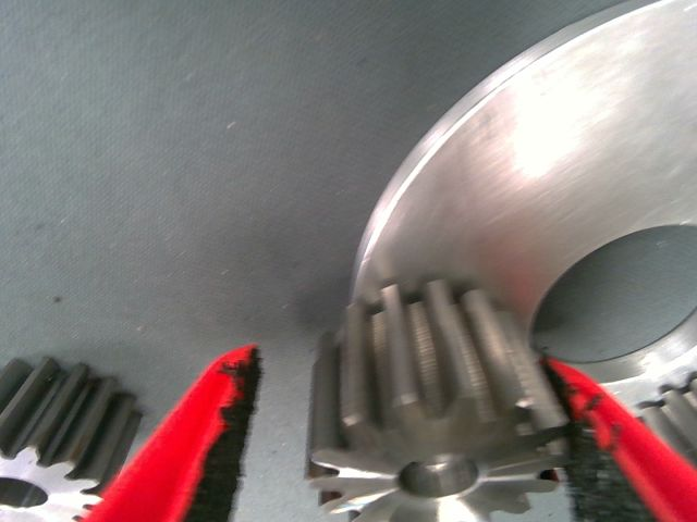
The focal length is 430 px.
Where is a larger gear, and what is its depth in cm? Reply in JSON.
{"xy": [437, 424], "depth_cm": 7.0}
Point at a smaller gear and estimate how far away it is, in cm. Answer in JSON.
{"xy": [69, 423], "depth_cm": 10.6}
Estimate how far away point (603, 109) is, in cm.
7.7
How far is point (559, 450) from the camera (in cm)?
7.7
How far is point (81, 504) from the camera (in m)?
0.11
